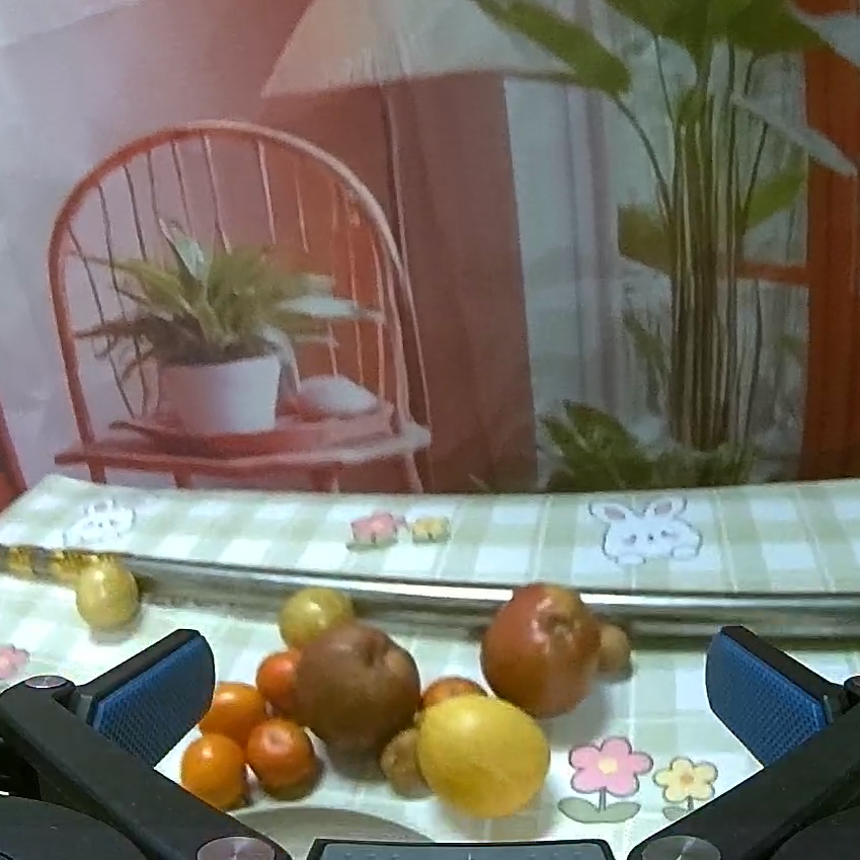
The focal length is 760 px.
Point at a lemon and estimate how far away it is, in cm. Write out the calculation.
Pixel: (483, 755)
Edge pixels: (416, 757), (549, 757)
Apparent size = 549 − 416 = 133 px
True size ≈ 6.2 cm
Distance from the camera = focal length × true size / apparent size = 760 × 6.2 / 133 = 35.4 cm
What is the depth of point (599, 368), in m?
0.78
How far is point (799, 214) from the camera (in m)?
0.68
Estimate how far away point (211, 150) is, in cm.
69.5
